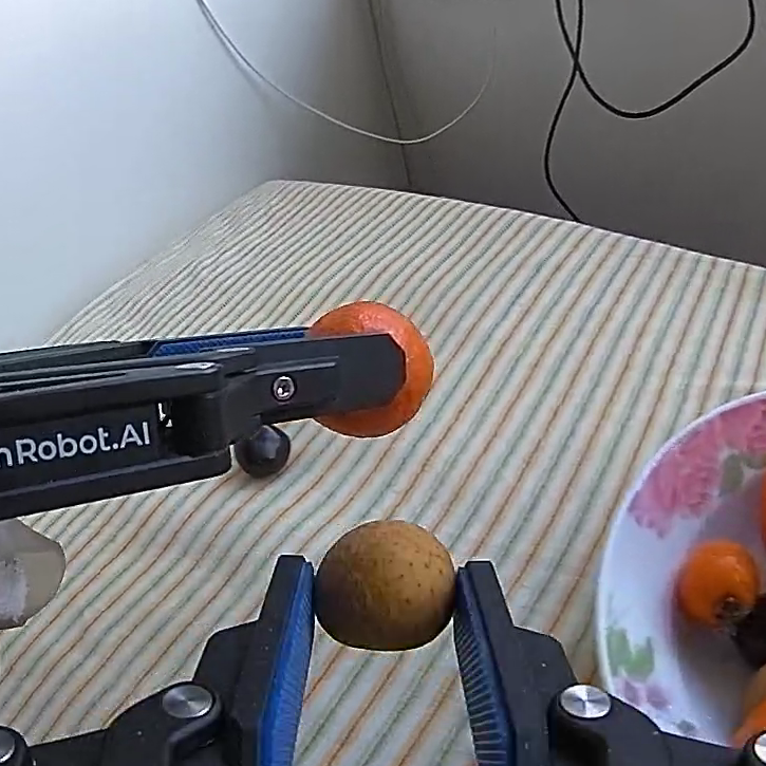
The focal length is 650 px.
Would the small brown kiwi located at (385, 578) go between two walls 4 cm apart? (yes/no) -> Yes
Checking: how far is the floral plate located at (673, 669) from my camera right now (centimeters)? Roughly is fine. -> About 16 cm
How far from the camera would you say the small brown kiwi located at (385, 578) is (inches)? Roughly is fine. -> About 4 in
